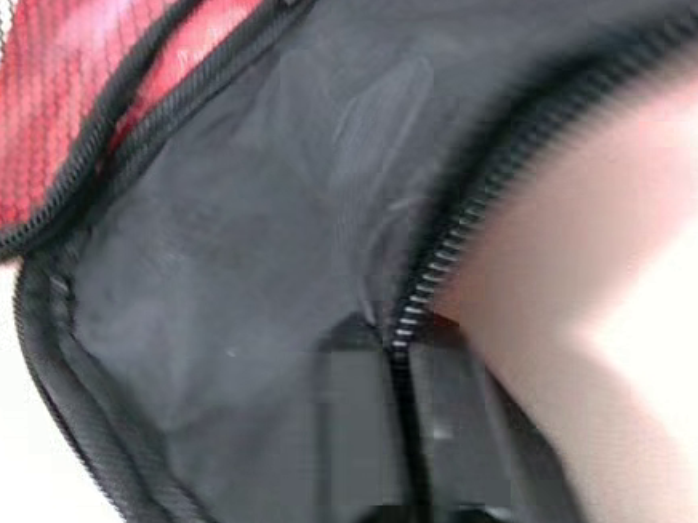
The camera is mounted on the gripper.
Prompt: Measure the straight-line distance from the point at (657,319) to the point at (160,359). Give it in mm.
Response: 89 mm

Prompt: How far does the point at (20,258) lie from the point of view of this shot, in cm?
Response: 14.7 cm

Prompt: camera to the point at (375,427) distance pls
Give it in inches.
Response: 2.6 in

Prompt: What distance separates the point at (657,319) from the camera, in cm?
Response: 9.9 cm

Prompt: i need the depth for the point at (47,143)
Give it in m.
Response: 0.158 m

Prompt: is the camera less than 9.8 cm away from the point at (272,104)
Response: no

